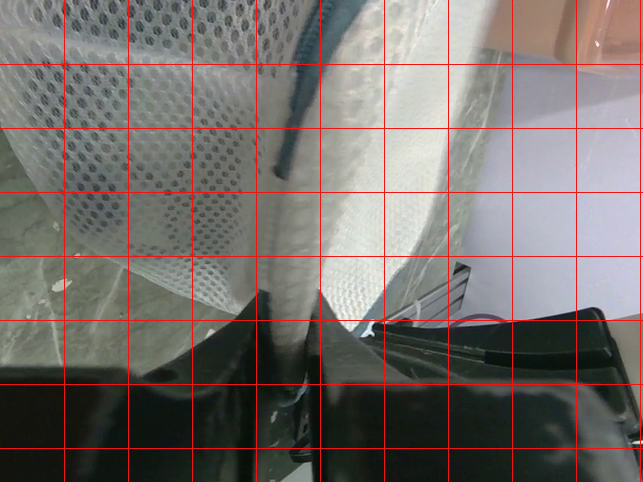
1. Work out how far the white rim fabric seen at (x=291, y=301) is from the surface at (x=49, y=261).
140 millimetres.
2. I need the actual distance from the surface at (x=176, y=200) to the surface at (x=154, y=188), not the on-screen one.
7 millimetres.
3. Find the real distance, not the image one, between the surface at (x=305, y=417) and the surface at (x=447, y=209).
290 millimetres.
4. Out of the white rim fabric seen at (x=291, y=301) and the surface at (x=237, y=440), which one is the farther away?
The white rim fabric seen at (x=291, y=301).
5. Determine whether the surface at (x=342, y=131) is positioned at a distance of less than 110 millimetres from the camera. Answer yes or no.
Yes.
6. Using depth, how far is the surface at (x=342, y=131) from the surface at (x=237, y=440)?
59 millimetres.
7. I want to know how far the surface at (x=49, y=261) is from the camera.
187 millimetres.
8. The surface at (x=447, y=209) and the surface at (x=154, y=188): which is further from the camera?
The surface at (x=447, y=209).
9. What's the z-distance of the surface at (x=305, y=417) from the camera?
397 millimetres.
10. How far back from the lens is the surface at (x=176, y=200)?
129 millimetres.
